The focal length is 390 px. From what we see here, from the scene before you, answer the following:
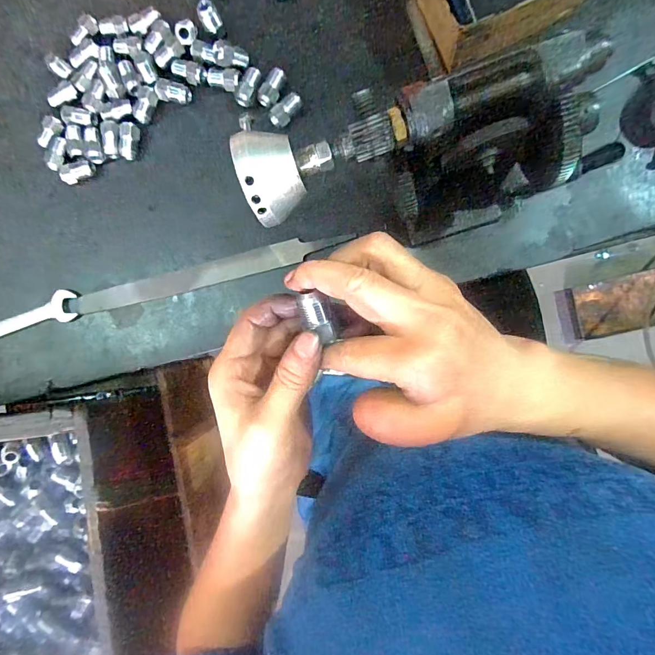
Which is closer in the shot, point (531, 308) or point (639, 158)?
point (639, 158)

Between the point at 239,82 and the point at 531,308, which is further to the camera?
the point at 531,308

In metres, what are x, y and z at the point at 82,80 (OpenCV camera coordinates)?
(-0.256, -0.257, 0.401)

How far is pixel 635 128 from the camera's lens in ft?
1.158

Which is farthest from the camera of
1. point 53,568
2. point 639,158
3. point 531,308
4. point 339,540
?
point 531,308

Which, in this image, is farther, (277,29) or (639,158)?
(277,29)

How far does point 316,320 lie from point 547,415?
5.36 inches

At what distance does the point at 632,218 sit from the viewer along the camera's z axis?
36.1 cm

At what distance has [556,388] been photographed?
0.217 metres

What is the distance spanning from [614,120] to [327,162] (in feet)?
0.982

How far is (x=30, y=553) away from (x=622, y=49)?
0.742m

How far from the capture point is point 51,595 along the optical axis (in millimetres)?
393

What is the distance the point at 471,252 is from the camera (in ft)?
1.226

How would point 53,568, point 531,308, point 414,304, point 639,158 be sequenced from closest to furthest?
point 414,304 < point 639,158 < point 53,568 < point 531,308

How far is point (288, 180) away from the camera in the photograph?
0.216m

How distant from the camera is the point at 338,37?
0.392 meters

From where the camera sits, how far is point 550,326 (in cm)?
94.2

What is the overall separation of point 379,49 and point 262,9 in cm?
12.7

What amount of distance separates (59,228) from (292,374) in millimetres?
384

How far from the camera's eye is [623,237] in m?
0.366

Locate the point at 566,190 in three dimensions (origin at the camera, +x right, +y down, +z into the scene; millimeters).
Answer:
(215, -124, 364)

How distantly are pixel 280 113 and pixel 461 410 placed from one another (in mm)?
325

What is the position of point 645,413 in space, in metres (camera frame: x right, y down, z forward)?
(0.182, 0.049, 0.232)
